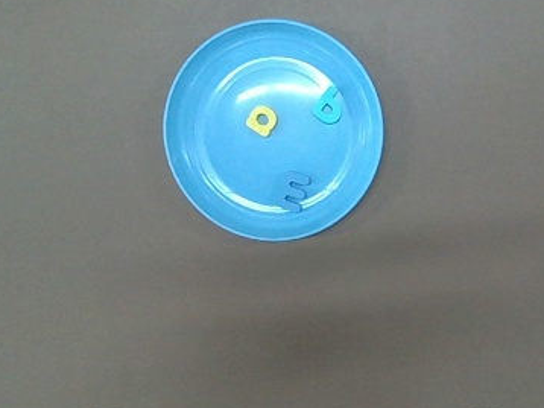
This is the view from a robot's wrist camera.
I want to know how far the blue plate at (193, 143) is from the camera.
I'd estimate 0.552 m.

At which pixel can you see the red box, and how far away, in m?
I'd need a view that shows the red box, and this one doesn't.

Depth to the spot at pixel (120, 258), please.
Looks like 0.589 m.

